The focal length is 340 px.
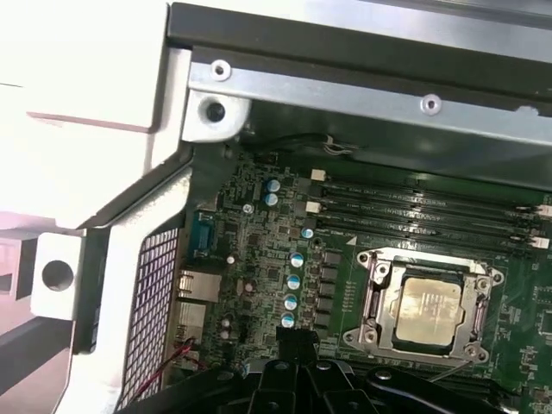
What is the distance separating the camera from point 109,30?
7.5cm

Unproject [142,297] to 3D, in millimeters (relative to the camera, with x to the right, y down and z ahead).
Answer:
(-58, 38, 149)

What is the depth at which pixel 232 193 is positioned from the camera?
0.230m

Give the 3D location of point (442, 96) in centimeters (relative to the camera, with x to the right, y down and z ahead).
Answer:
(3.9, -2.7, 7.9)

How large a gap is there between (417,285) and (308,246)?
77 millimetres

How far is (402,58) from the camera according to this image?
7.8cm

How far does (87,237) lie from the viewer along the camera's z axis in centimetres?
9.3

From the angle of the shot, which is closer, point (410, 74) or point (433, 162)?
point (410, 74)

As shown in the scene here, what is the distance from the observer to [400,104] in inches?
3.12

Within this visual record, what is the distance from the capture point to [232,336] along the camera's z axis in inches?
9.12

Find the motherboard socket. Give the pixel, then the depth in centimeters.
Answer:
[376,289], 23.0 centimeters

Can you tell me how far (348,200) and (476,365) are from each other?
148 millimetres

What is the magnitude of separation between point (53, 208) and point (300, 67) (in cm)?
6.8

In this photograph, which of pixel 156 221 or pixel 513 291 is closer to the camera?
pixel 156 221

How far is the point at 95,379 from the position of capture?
0.094 metres

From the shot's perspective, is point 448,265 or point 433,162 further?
point 448,265

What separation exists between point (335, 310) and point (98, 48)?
206 mm

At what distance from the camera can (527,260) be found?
23.3 cm
